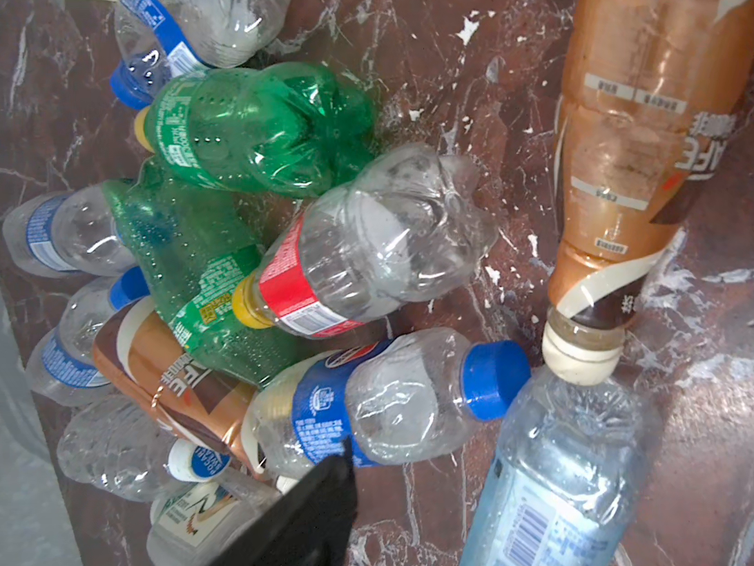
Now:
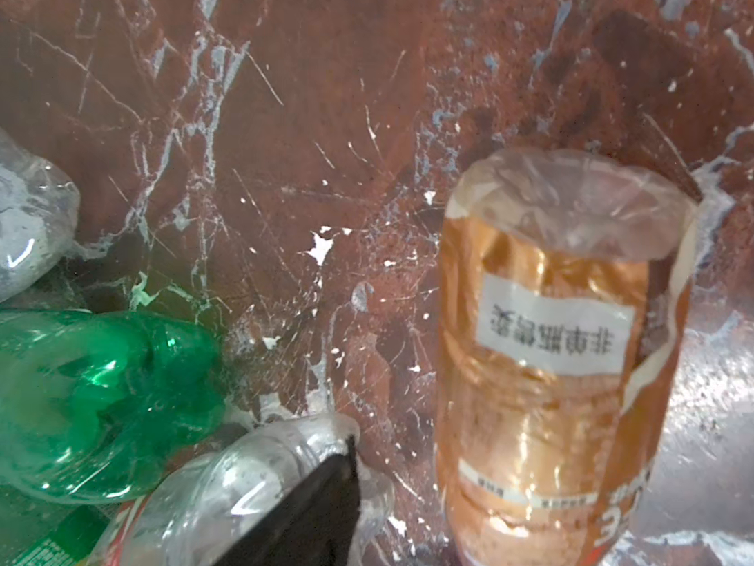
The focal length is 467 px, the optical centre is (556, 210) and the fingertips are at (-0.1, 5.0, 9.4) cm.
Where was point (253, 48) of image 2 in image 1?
out of view
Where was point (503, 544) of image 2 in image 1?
[606, 146]
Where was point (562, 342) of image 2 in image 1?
out of view
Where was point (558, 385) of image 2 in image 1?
out of view
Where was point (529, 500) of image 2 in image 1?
[635, 94]
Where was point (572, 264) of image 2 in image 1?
out of view
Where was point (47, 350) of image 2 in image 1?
[272, 71]
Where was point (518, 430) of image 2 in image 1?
[637, 26]
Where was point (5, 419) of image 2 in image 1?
[242, 106]
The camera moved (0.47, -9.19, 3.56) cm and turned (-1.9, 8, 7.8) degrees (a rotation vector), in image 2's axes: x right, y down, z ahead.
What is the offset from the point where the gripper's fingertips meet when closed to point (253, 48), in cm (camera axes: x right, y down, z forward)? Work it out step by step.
In image 1: out of view, so can't triangulate
Estimated depth ≈ 16.5 cm
Right of the camera ≈ -10.7 cm
Down from the camera ≈ -5.4 cm
Offset = (right, down, depth) - fingertips = (-10.7, -5.4, 16.5) - (-0.1, 5.0, 9.4) = (-10.6, -10.4, 7.1) cm
Is that point where the fingertips would close? no
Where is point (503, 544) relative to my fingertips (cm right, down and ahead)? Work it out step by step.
In image 1: (606, 146)
Lens distortion: small
Corrected for the turn = (606, 146) rotated by (1.9, -8, -7.8) degrees = (531, 129)
Parallax in y = 129 - 544 = -415 px
Pixels from centre = 129 - 210 = -81 px
Depth = (focal length * move down - pixels from centre * move ahead) / parallax = (467 * (-9.19) - (-81) * 3.56) / (-415) = (-4291.73 - (-288.36)) / (-415) = -4003.37 / (-415) = 9.6 cm
Right of the camera ≈ -1.1 cm
Down from the camera ≈ 6.5 cm
Offset = (right, down, depth) - fingertips = (-1.1, 6.5, 9.6) - (-0.1, 5.0, 9.4) = (-1.0, 1.5, 0.2) cm
Is that point where the fingertips would close? maybe
